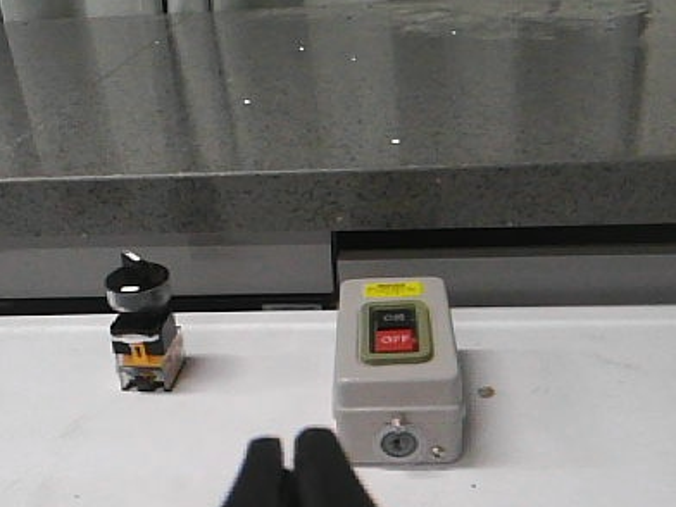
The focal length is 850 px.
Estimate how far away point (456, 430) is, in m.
0.385
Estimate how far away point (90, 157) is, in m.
0.549
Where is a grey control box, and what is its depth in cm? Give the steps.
Position in the image: (399, 406)
Edge pixels: (335, 371), (459, 371)
Size in pixels = 459 − 335 = 124 px
Actual size ≈ 5.5 cm
Distance from the camera = focal length × actual size / size in pixels = 850 × 5.5 / 124 = 37.7 cm
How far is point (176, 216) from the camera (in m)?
0.516
